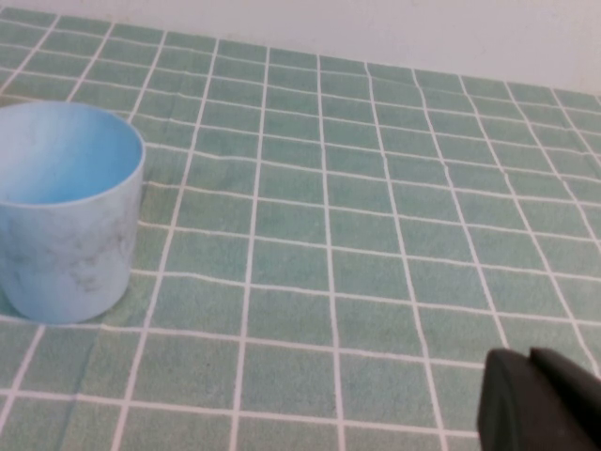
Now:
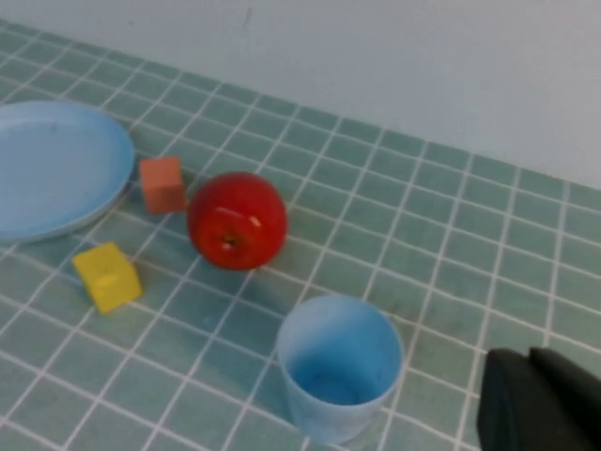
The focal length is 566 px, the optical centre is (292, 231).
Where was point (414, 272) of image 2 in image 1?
[169, 140]
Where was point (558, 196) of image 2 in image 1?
[311, 67]
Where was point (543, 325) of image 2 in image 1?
[319, 167]
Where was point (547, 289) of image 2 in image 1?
[317, 139]
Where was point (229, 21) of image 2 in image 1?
out of view
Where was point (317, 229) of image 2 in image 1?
hidden
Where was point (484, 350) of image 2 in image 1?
[262, 198]
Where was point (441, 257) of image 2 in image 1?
[200, 126]
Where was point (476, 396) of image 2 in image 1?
[261, 239]
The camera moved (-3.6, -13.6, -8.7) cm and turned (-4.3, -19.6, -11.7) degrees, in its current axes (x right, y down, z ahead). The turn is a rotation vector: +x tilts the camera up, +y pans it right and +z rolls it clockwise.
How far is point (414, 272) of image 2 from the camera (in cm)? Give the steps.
Match in image 1: (169, 140)
Lens distortion: small
Corrected for the turn = (169, 140) rotated by (4.3, 19.6, 11.7) degrees = (389, 93)
Parallax in y = 93 − 272 = -179 px
Pixels from centre = 93 − 231 = -138 px
Depth = (focal length × move down − pixels from centre × move ahead) / parallax = (566 × (-13.6) − (-138) × (-8.7)) / (-179) = (-7697.6 − 1200.6) / (-179) = -8898.2 / (-179) = 49.7 cm
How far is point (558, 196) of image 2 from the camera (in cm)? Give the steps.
Match in image 1: (311, 67)
Lens distortion: small
Corrected for the turn = (311, 67) rotated by (4.3, 19.6, 11.7) degrees = (560, 33)
Parallax in y = 33 − 196 = -163 px
Pixels from centre = 33 − 231 = -198 px
Depth = (focal length × move down − pixels from centre × move ahead) / parallax = (566 × (-13.6) − (-198) × (-8.7)) / (-163) = (-7697.6 − 1722.6) / (-163) = -9420.2 / (-163) = 57.8 cm
